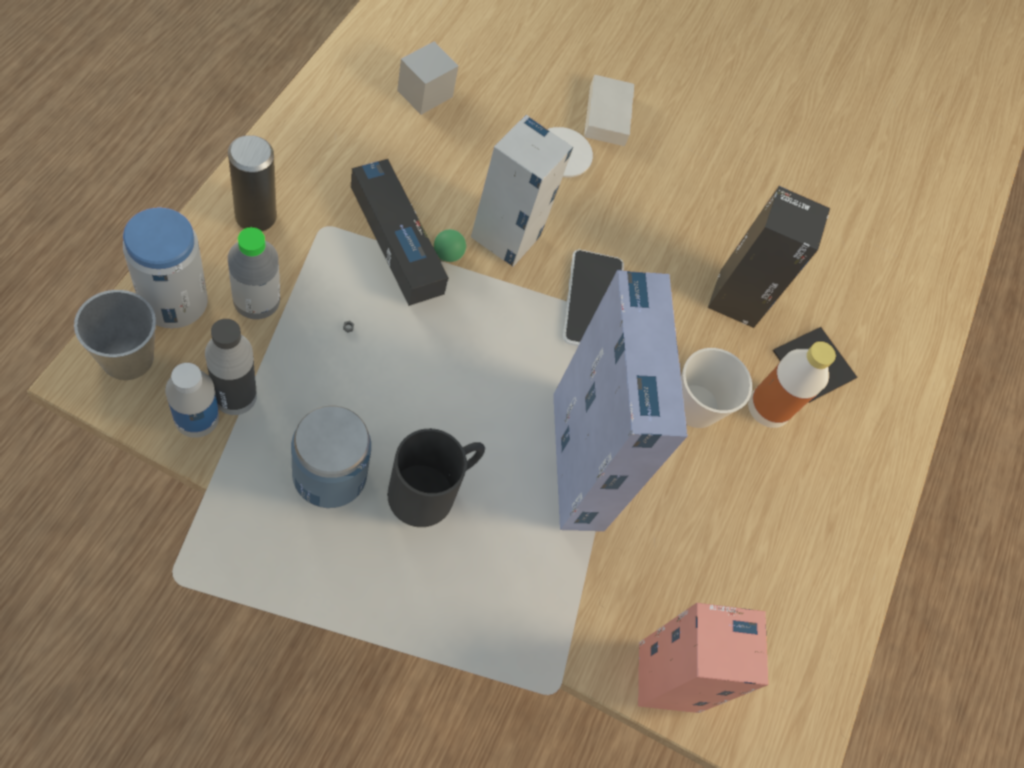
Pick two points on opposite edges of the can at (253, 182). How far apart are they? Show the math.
Real size ≈ 5.1 cm
Edge pixels: (231, 184), (275, 182)
Size in pixels = √((275 - 231)² + (184 - 182)²) = 44 px
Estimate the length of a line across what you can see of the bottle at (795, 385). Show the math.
Real size ≈ 5.7 cm
Edge pixels: (776, 366), (809, 399)
Size in pixels = √((809 - 776)² + (399 - 366)²) = 47 px
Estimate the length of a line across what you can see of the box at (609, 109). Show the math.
Real size ≈ 6.3 cm
Edge pixels: (588, 107), (631, 113)
Size in pixels = √((631 - 588)² + (113 - 107)²) = 43 px
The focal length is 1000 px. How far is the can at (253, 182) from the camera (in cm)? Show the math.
Distance from the camera = focal length × real size / size in pixels = 1000 × 5.1 / 44 = 115.9 cm
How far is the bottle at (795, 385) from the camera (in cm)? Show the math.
Distance from the camera = focal length × real size / size in pixels = 1000 × 5.7 / 47 = 121.3 cm
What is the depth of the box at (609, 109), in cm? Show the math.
Distance from the camera = focal length × real size / size in pixels = 1000 × 6.3 / 43 = 146.5 cm
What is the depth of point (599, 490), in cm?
105.6
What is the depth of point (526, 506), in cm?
118.4
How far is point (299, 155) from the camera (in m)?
1.344
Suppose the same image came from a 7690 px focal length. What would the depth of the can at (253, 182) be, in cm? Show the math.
Distance from the camera = focal length × real size / size in pixels = 7690 × 5.1 / 44 = 891.3 cm
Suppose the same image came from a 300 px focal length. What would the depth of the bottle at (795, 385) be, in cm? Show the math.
Distance from the camera = focal length × real size / size in pixels = 300 × 5.7 / 47 = 36.4 cm
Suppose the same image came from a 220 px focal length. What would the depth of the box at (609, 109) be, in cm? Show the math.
Distance from the camera = focal length × real size / size in pixels = 220 × 6.3 / 43 = 32.2 cm
